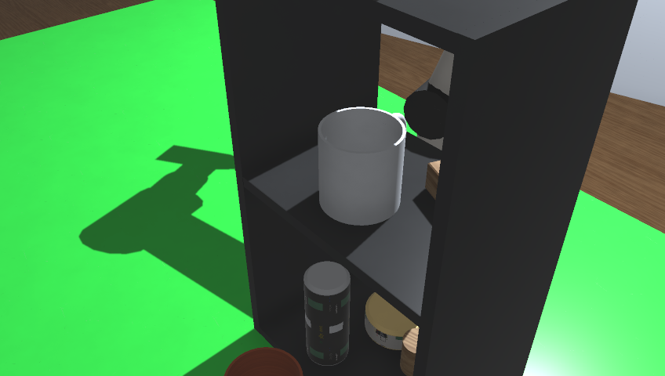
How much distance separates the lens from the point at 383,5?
39.0 centimetres

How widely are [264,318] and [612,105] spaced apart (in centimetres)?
232.5

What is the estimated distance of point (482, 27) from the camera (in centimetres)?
35.9

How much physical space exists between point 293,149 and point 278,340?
0.853 ft

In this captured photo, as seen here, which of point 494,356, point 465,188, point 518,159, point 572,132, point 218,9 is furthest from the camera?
point 494,356

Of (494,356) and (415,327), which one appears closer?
(494,356)

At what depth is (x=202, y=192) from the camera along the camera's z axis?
1.056 meters

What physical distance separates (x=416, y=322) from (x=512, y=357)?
230 millimetres

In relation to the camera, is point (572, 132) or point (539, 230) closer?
point (572, 132)

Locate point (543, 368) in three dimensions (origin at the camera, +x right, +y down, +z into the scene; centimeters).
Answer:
(26.3, 22.6, 76.8)

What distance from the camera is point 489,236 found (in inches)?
19.12

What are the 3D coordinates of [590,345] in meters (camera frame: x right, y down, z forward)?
(0.334, 0.205, 0.796)

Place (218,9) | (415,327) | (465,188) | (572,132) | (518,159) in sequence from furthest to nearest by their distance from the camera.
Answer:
(415,327) → (218,9) → (572,132) → (518,159) → (465,188)

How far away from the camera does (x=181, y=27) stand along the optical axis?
162.2 centimetres

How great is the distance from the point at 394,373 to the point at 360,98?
33.5cm

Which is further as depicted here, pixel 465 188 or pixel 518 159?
pixel 518 159

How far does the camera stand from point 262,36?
58.6 centimetres

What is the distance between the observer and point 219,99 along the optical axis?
1.313m

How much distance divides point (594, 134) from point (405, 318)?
345 mm

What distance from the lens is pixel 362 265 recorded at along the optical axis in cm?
54.9

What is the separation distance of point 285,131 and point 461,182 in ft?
0.967

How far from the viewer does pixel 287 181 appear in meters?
0.649

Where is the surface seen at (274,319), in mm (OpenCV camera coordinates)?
(-78, 174, 815)
